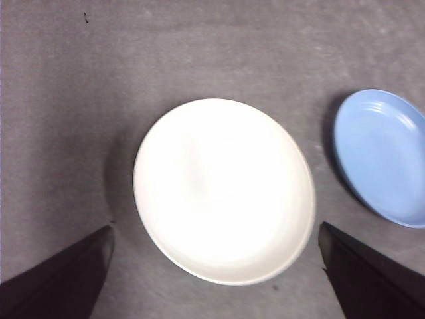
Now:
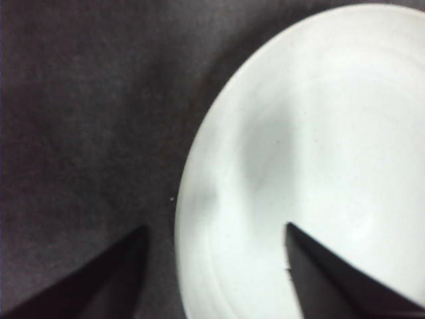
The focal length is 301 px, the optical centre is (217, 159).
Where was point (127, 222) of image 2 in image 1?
[114, 189]
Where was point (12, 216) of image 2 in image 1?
[65, 185]
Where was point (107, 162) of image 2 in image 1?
[106, 164]
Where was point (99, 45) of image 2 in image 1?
[104, 120]
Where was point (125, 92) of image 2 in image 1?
[114, 136]
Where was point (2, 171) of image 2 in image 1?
[62, 167]
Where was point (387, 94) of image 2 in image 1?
[232, 134]
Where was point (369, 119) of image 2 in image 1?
[226, 146]
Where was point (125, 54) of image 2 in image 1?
[114, 123]
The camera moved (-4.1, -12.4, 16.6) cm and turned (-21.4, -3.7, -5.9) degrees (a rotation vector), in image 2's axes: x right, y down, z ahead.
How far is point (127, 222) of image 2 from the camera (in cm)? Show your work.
In image 1: (114, 189)
Lens distortion: small
Corrected for the turn = (114, 189) rotated by (21.4, 3.7, 5.9) degrees = (135, 65)
Shift in y = 65 − 222 = -157 px
Pixels from centre = 65 − 159 = -94 px
Depth = (focal length × move down − pixels from centre × move ahead) ÷ shift = (301 × (-12.4) − (-94) × 16.6) ÷ (-157) = (-3732.4 − (-1560.4)) ÷ (-157) = -2172 ÷ (-157) = 13.8 cm
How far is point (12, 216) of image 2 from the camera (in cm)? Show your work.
In image 1: (65, 185)
Lens distortion: small
Corrected for the turn = (65, 185) rotated by (21.4, 3.7, 5.9) degrees = (86, 56)
Shift in y = 56 − 216 = -160 px
Pixels from centre = 56 − 159 = -103 px
Depth = (focal length × move down − pixels from centre × move ahead) ÷ shift = (301 × (-12.4) − (-103) × 16.6) ÷ (-160) = (-3732.4 − (-1709.8)) ÷ (-160) = -2022.6 ÷ (-160) = 12.6 cm
